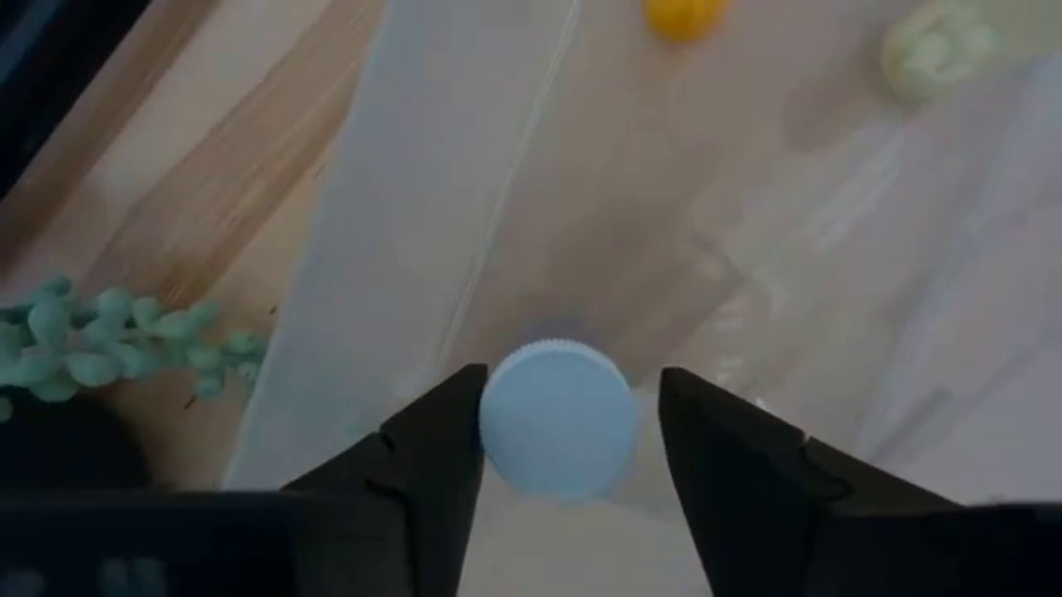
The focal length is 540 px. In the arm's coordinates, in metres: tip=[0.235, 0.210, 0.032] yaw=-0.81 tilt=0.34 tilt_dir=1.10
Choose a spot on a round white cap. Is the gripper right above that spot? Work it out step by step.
Round white cap: at (558, 420)
Where the gripper would land: (584, 397)
Gap right in the image ~ -0.003 m
Gap up in the image ~ 0.001 m
Image right, in the arm's axes = (cos(yaw), sin(yaw)) = (cos(-0.81), sin(-0.81)) = (0.689, -0.724)
Image up, in the arm's axes = (-sin(yaw), cos(yaw)) = (0.724, 0.689)
Move = gap right * image right + gap up * image up = -0.003 * (0.689, -0.724) + 0.001 * (0.724, 0.689) = (-0.001, 0.003) m
New position = tip + move = (0.235, 0.210) + (-0.001, 0.003) = (0.234, 0.213) m
Length of the move = sqrt((-0.001)**2 + 0.003**2) = 0.003 m
Lined up (within 0.02 m)? 0.003 < 0.02, so yes
